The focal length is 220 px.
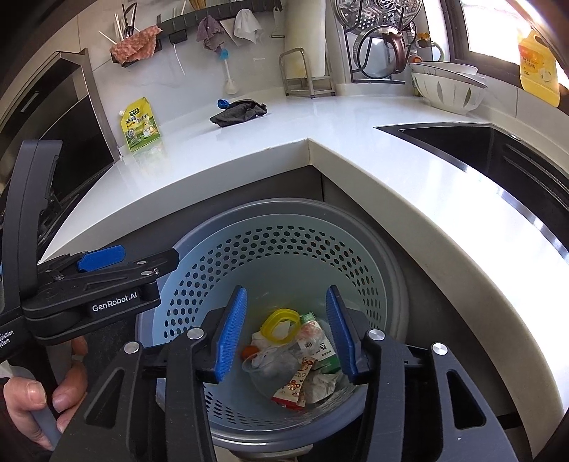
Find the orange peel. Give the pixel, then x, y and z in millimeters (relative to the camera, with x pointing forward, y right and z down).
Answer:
[249, 352], at (371, -68, 207)

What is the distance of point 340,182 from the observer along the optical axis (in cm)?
21.1

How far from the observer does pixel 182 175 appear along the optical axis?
23.3 centimetres

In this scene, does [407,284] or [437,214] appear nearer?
[437,214]

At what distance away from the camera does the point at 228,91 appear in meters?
0.618

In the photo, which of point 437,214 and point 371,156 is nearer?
point 437,214

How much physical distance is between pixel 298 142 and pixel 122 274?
229 millimetres

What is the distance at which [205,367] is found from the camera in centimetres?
6.1

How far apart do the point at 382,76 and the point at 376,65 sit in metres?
0.042

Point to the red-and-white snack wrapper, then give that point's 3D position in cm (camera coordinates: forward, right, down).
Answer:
(292,387), at (27.9, 1.0, 22.1)

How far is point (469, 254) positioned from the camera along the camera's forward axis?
0.283 feet

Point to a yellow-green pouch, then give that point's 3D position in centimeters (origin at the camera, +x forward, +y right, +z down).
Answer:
(141, 124), at (56.4, -51.0, -41.5)

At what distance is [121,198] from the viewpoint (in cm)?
24.3

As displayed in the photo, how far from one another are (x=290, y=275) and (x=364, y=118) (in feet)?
0.928

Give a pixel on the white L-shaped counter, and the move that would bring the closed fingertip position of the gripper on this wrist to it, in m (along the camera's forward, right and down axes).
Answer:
(356,117), offset (0.171, 0.114, -0.239)

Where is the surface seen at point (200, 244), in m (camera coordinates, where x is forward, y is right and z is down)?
(0.272, -0.112, 0.003)

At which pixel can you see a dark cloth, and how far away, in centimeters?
(237, 112), 39.2 centimeters

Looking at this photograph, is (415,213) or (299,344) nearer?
(415,213)

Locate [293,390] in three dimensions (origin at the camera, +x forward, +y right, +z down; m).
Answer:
(0.275, 0.012, 0.224)

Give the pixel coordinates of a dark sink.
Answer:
[473, 142]

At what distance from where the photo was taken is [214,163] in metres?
0.237

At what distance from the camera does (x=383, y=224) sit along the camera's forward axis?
0.164 m

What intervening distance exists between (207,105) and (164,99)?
0.543ft
